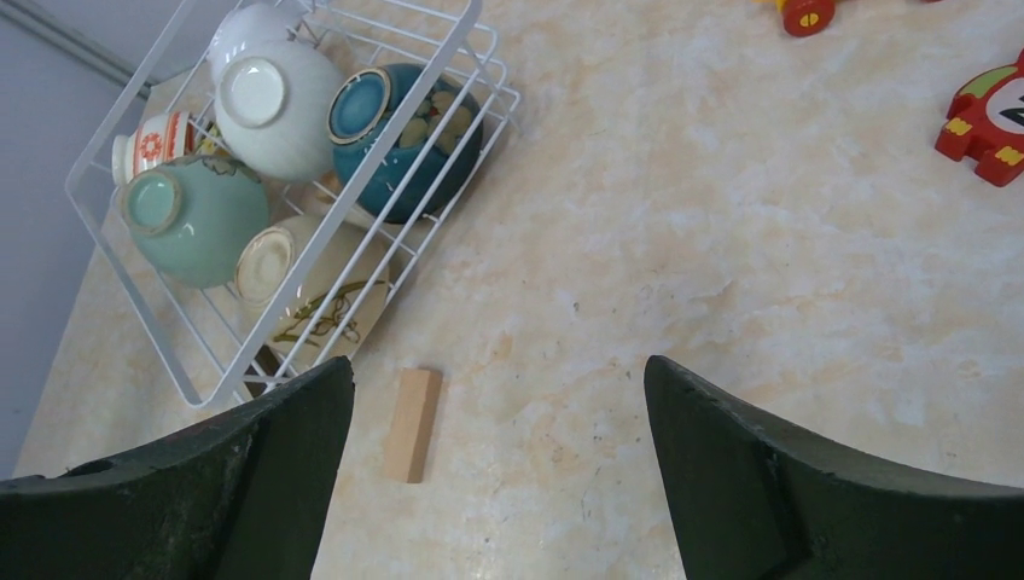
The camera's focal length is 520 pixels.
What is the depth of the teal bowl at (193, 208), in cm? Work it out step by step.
Actual span ≈ 10.5 cm
Opposite edges: (176, 160), (225, 283)
Span in pixels = √((225 − 176)² + (283 − 160)²) = 132 px
Distance = focal length × actual span / span in pixels = 520 × 10.5 / 132 = 41.4 cm
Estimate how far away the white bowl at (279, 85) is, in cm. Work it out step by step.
Actual span ≈ 11.0 cm
Opposite edges: (268, 176), (285, 42)
Span in pixels = √((285 − 268)² + (176 − 42)²) = 135 px
Distance = focal length × actual span / span in pixels = 520 × 11.0 / 135 = 42.4 cm
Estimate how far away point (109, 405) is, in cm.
57.3
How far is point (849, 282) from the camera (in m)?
0.267
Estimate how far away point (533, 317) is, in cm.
35.0
